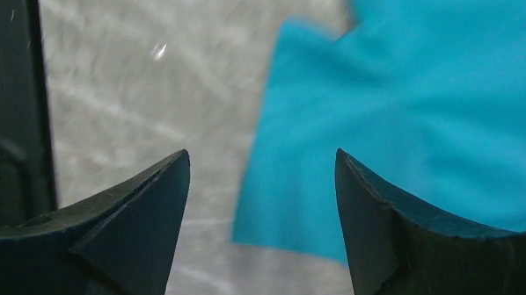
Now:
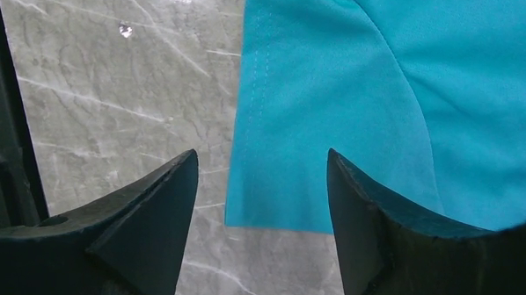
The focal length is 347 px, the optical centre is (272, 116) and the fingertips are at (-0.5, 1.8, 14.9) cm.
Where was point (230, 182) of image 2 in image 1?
[239, 202]
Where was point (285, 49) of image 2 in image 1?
[306, 88]
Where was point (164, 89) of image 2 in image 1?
[187, 109]
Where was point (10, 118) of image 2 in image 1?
[34, 119]
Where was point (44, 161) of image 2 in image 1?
[63, 163]
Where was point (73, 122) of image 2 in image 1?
[96, 130]
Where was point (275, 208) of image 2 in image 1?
[280, 228]
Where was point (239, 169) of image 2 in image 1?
[250, 191]
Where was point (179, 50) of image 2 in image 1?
[208, 74]
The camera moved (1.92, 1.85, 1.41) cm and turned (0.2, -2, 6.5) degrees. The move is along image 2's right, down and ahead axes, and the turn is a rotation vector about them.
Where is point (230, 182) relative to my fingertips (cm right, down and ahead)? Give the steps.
Match in image 1: (239, 202)
Lens distortion: small
With the camera's turn undone = (239, 202) rotated by (-0.2, 2, -6.5) degrees = (261, 206)
Disparity in x = 261 - 230 = 31 px
Pixels from centre = 261 - 272 = -11 px
Depth = (focal length * move right - pixels from centre * move ahead) / disparity = (347 * 1.92 - (-11) * 1.41) / 31 = (666.24 - (-15.51)) / 31 = 681.75 / 31 = 22.0 cm
Right of the camera = (x - centre x) * depth / focal length = (230 - 272) * 22.0 / 347 = -2.7 cm
Down from the camera = (y - centre y) * depth / focal length = (182 - 116) * 22.0 / 347 = 4.2 cm
Offset = (right, down, depth) - fingertips = (-2.7, 4.2, 22.0) - (-0.5, 1.8, 14.9) = (-2.2, 2.4, 7.1) cm
Between the fingers? no
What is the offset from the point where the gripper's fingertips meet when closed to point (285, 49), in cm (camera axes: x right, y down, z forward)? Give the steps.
Match in image 1: (306, 88)
Lens distortion: small
With the camera's turn undone = (306, 88) rotated by (-0.2, 2, -6.5) degrees = (315, 85)
Disparity in y = 85 - 49 = 36 px
Pixels from centre = 85 - 116 = -31 px
Depth = (focal length * move down - pixels from centre * move ahead) / disparity = (347 * 1.85 - (-31) * 1.41) / 36 = (641.95 - (-43.71)) / 36 = 685.66 / 36 = 19.0 cm
Right of the camera = (x - centre x) * depth / focal length = (285 - 272) * 19.0 / 347 = 0.7 cm
Down from the camera = (y - centre y) * depth / focal length = (49 - 116) * 19.0 / 347 = -3.7 cm
Offset = (right, down, depth) - fingertips = (0.7, -3.7, 19.0) - (-0.5, 1.8, 14.9) = (1.2, -5.5, 4.1) cm
Between the fingers? no
